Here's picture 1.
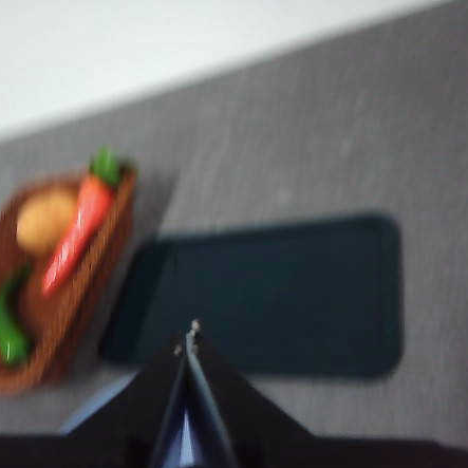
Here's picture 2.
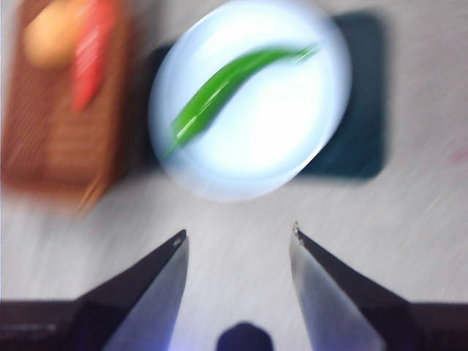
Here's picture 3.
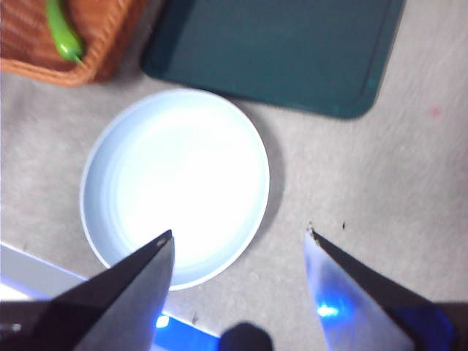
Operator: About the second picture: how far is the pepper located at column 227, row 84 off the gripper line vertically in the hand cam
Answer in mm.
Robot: up 37 mm
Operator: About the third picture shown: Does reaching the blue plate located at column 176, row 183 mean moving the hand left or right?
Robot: left
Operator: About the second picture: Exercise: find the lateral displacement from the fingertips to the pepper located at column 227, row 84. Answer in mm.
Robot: left 12 mm
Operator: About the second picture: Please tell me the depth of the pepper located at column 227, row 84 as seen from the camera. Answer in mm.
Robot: 328 mm
